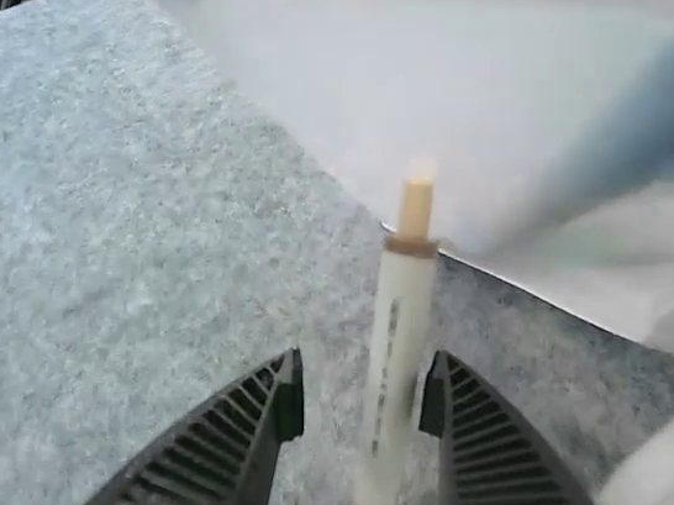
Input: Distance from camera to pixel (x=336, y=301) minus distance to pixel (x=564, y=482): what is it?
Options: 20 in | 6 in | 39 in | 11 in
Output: 6 in
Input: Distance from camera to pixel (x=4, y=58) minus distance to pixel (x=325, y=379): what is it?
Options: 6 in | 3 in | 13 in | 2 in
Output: 6 in
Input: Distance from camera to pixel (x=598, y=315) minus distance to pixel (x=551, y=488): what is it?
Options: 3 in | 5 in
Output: 5 in
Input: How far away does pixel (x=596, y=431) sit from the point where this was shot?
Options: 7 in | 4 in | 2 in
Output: 7 in
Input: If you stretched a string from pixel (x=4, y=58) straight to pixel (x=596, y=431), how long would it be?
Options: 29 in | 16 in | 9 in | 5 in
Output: 16 in
